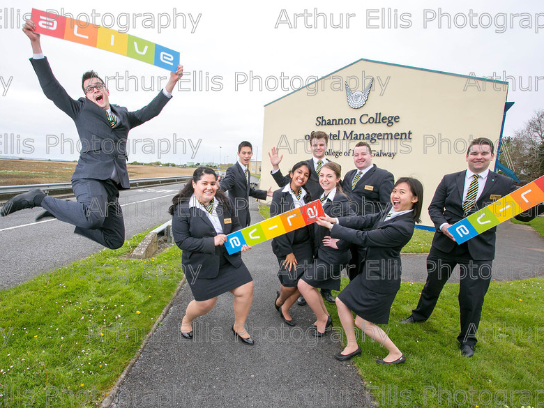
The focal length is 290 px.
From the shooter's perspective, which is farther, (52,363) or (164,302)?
(164,302)

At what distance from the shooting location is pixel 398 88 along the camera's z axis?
1536cm

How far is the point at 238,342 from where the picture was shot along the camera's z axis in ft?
12.2

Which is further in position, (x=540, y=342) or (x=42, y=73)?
(x=540, y=342)

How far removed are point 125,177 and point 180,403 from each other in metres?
2.47

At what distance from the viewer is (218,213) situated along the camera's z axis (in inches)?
146

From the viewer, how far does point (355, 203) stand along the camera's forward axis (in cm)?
402

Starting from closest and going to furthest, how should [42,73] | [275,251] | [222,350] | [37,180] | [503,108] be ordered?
[42,73], [222,350], [275,251], [503,108], [37,180]

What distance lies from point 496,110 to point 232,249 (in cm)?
1512

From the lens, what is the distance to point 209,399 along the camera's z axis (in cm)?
271

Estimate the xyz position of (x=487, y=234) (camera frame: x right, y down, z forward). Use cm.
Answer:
(258, 37, 344)

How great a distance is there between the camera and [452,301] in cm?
507

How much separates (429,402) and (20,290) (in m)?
5.52

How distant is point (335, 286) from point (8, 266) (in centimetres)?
638

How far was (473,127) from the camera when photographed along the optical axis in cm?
1366

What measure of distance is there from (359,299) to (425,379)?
3.30 feet

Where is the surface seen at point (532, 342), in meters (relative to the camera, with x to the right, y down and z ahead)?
(3.47, 1.85, 3.83)

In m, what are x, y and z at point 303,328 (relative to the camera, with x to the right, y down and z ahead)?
(0.44, 1.77, 4.10)

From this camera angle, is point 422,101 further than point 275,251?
Yes

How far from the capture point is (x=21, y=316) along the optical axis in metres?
3.60

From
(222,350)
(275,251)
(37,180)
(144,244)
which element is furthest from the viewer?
(37,180)

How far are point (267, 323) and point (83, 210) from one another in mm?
2795

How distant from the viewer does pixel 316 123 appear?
18.4 meters
